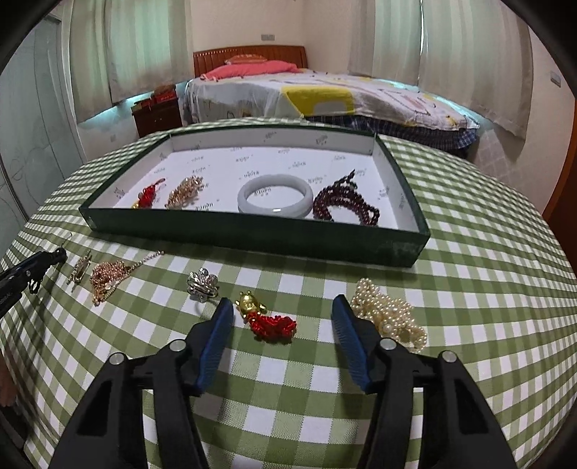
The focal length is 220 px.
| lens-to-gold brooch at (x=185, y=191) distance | 20.9 centimeters |
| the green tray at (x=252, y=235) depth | 14.9 centimeters |
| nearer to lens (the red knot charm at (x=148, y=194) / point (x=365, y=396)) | Point (x=365, y=396) |
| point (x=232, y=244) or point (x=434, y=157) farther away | Point (x=434, y=157) |
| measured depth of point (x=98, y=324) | 11.5 centimeters |
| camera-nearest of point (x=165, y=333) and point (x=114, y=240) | Point (x=165, y=333) |
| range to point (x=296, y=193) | 21.1 centimeters |
